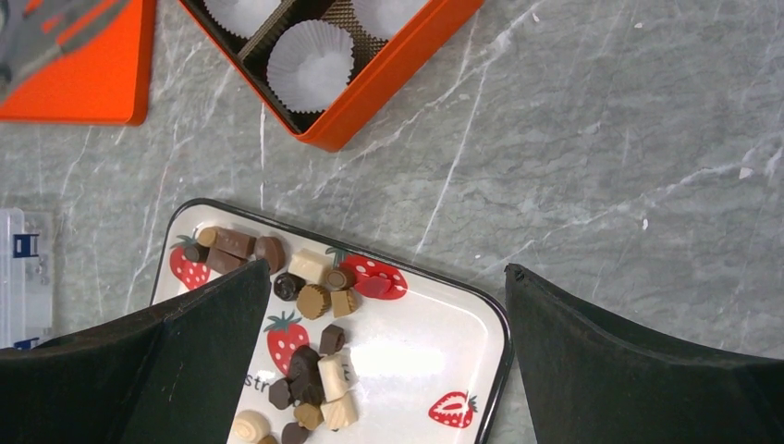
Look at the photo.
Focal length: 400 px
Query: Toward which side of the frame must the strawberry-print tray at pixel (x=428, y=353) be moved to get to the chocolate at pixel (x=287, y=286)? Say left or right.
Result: left
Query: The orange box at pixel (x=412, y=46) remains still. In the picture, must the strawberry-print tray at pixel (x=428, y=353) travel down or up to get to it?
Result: up
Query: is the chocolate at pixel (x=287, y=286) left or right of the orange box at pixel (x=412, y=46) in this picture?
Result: left
